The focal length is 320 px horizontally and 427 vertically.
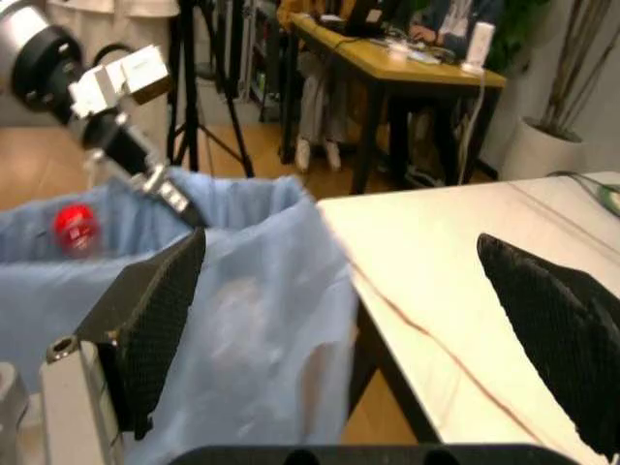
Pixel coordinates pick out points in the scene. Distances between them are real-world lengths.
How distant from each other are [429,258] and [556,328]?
314 millimetres

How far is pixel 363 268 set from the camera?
360mm

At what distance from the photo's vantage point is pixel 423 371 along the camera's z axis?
0.280m

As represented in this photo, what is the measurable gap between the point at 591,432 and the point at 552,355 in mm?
16

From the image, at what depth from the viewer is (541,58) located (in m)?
2.314

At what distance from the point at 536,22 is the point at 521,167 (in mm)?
936

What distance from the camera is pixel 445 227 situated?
44.4cm

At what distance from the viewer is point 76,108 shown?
0.289 meters

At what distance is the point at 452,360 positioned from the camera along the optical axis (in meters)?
0.291

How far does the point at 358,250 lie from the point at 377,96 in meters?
0.987

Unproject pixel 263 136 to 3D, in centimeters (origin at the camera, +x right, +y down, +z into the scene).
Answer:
(-34.2, -58.9, 249.5)

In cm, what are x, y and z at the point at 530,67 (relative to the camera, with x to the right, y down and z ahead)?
(170.9, -96.4, 238.6)

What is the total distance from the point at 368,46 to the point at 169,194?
4.666 ft

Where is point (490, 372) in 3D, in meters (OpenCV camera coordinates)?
(0.168, 0.094, 0.286)

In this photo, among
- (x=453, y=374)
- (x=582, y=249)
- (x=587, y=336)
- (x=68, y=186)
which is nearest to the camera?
(x=587, y=336)

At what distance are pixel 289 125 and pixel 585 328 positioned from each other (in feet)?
7.163

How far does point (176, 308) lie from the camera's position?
9.5 centimetres

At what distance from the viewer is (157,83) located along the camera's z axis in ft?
1.190

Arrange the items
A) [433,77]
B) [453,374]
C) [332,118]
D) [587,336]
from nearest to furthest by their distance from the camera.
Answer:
[587,336], [453,374], [433,77], [332,118]

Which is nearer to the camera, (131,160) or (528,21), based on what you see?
(131,160)

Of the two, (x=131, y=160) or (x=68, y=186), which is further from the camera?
(x=68, y=186)

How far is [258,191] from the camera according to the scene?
0.330m
